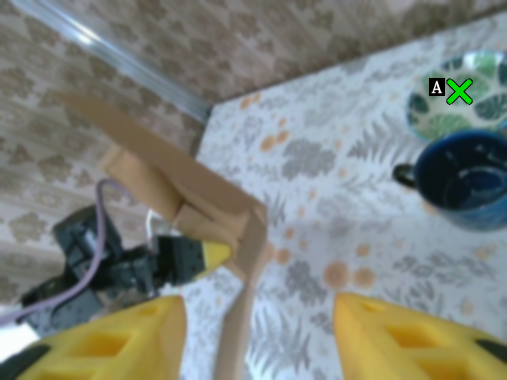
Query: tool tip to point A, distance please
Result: 0.43 m
